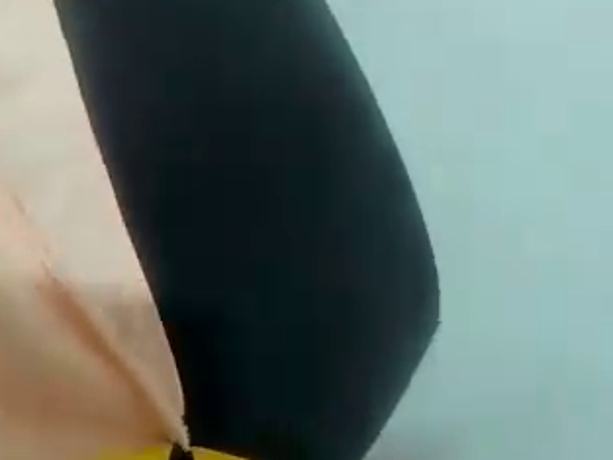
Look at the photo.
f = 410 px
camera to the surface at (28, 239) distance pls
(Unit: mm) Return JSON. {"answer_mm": 108}
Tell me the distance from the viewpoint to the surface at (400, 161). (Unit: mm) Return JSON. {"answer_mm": 436}
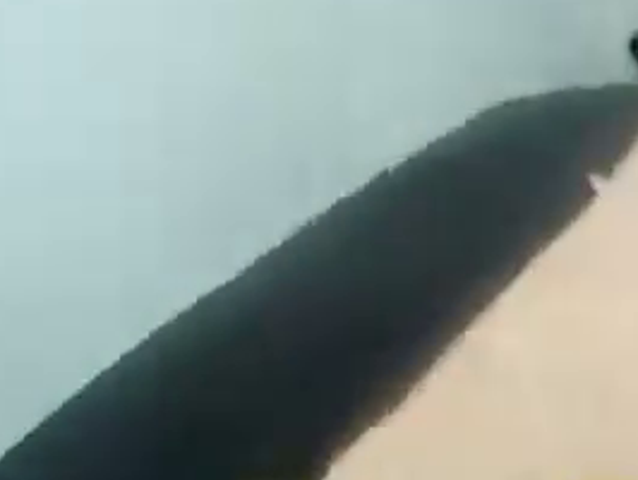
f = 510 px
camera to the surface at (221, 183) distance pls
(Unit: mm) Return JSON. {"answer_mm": 574}
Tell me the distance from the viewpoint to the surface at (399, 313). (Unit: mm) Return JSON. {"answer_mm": 333}
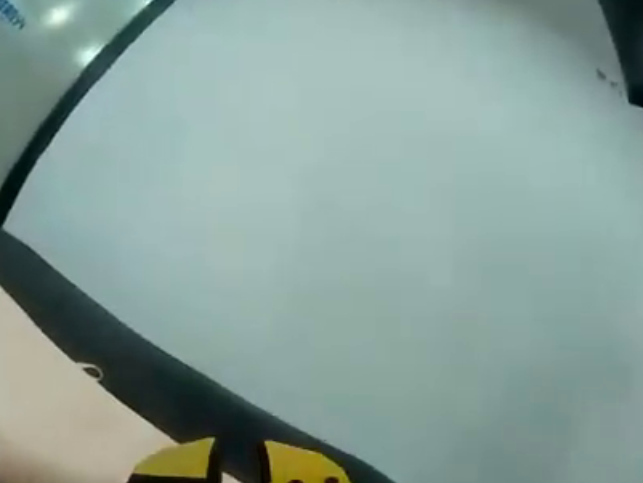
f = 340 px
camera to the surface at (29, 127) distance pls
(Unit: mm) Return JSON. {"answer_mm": 729}
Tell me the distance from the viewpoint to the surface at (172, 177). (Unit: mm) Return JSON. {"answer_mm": 722}
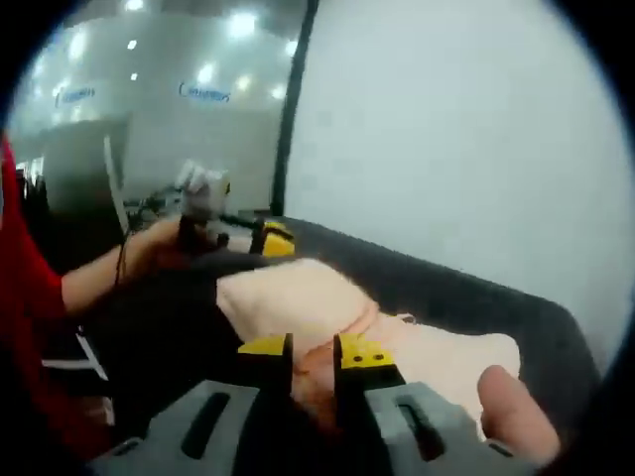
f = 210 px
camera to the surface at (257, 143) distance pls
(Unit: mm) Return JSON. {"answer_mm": 912}
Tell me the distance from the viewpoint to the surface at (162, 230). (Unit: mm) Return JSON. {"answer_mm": 244}
